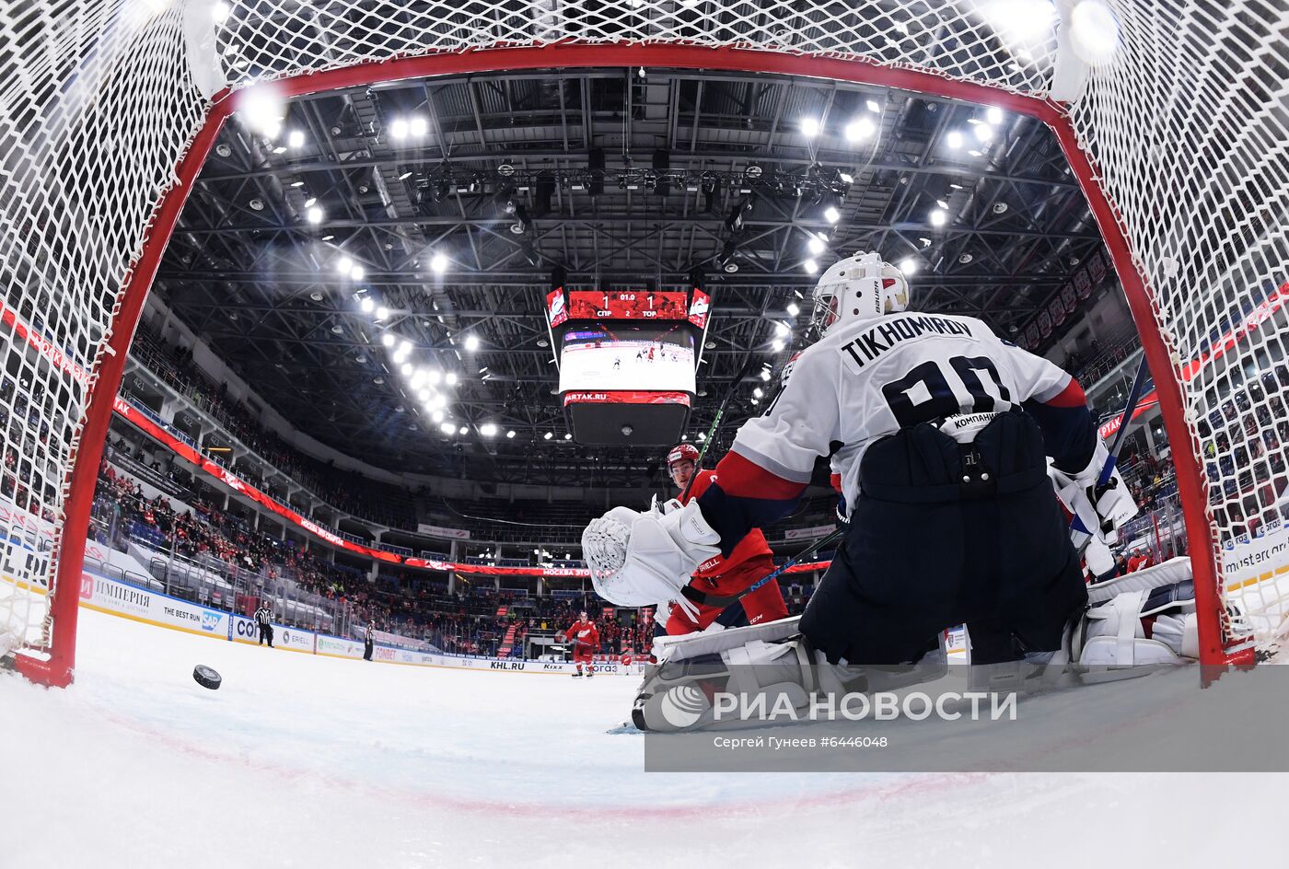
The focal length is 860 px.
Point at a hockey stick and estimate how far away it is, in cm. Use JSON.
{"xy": [1117, 441], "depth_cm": 314.3}
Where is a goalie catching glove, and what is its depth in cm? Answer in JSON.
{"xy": [647, 553], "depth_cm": 223.6}
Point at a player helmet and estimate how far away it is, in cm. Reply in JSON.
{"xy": [857, 292], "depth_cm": 233.8}
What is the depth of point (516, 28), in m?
2.434
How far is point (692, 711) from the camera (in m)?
2.351
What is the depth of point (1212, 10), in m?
2.003
